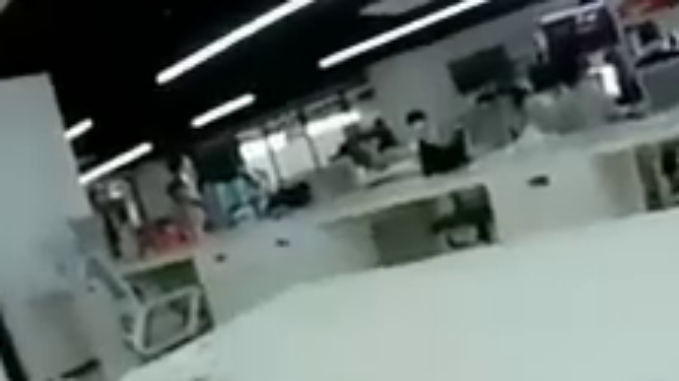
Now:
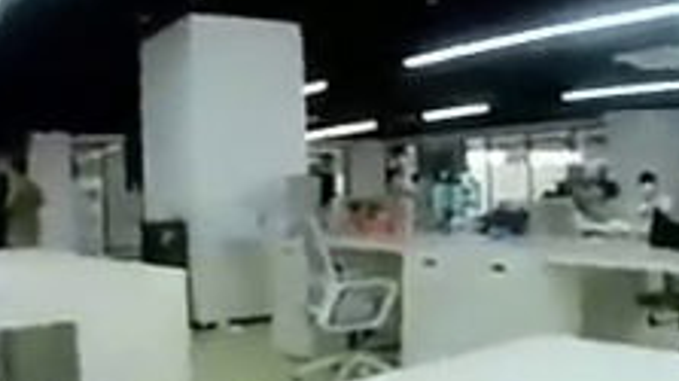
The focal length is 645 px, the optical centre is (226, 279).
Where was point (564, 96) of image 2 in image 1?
[322, 63]
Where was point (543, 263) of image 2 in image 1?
[322, 224]
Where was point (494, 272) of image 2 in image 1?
[279, 247]
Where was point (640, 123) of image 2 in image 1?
[402, 66]
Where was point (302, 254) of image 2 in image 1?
[105, 289]
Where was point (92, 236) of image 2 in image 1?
out of view
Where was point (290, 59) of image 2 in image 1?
[47, 108]
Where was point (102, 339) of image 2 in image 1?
out of view
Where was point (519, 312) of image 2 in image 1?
[316, 276]
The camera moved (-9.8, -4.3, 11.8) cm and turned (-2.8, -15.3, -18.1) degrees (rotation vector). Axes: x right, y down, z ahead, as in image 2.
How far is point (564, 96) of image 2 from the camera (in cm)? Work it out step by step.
Same point in image 1: (322, 63)
Lens distortion: too large to triangulate
Estimated depth ≈ 454.8 cm
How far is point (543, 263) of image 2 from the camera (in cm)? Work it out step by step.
Same point in image 1: (322, 224)
Lens distortion: too large to triangulate
Estimated depth ≈ 231.4 cm
